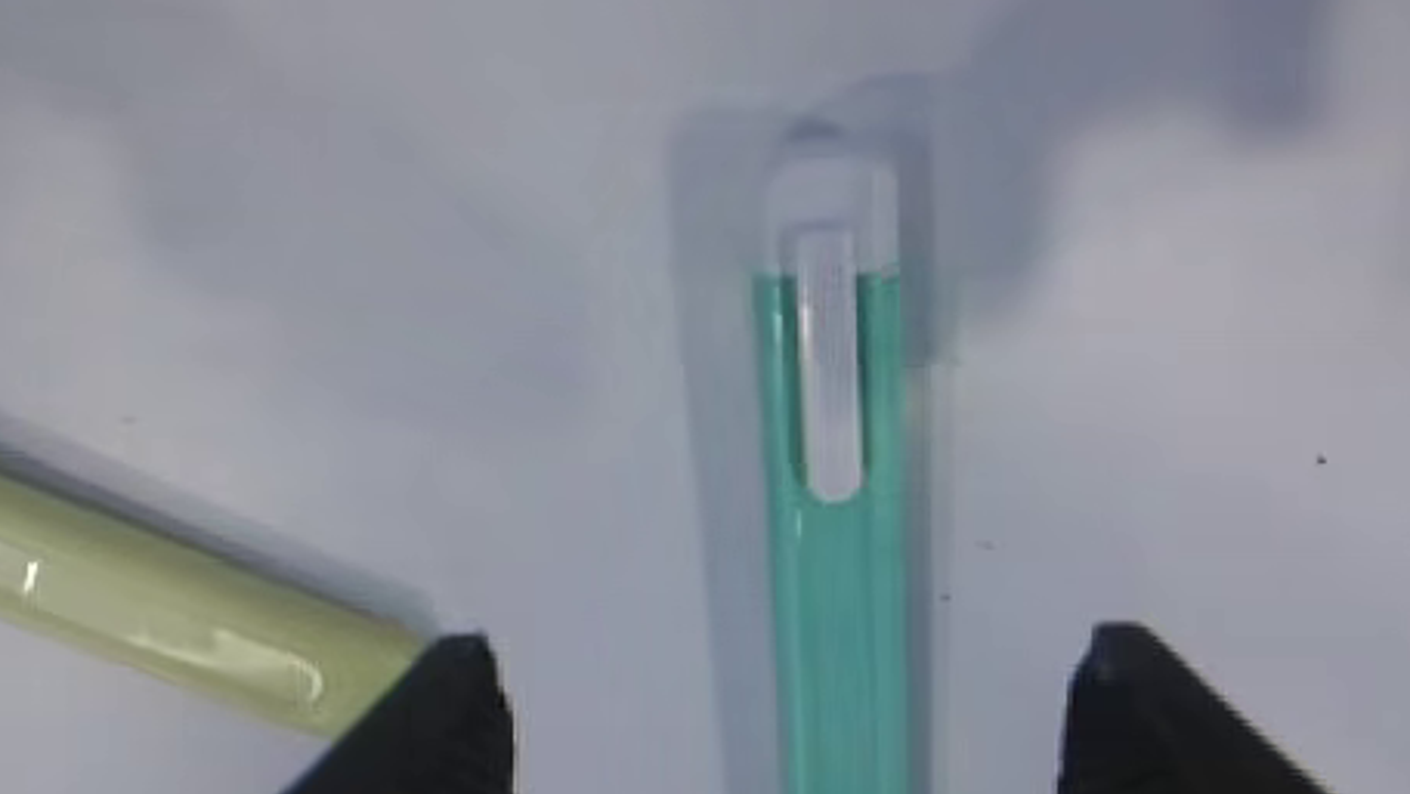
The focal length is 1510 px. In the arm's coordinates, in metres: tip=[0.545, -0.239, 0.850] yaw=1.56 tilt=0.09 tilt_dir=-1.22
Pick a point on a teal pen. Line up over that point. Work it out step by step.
Teal pen: pixel (827, 288)
Where the gripper would land: (800, 421)
Error right in the picture ≈ 0.002 m
Error up in the picture ≈ 0.014 m
Picture right, in the arm's axes = (cos(yaw), sin(yaw)) = (cos(1.56), sin(1.56)) = (0.011, 1.000)
Picture up, in the arm's axes = (-sin(yaw), cos(yaw)) = (-1.000, 0.011)
Move = error right * picture right + error up * picture up = 0.002 * (0.011, 1.000) + 0.014 * (-1.000, 0.011) = (-0.014, 0.002) m
Goal = tip + move = (0.545, -0.239) + (-0.014, 0.002) = (0.531, -0.237) m
Length of the move = sqrt((-0.014)^2 + 0.002^2) = 0.014 m
Lined up before the move (within 0.02 m)? 0.014 < 0.02, so yes
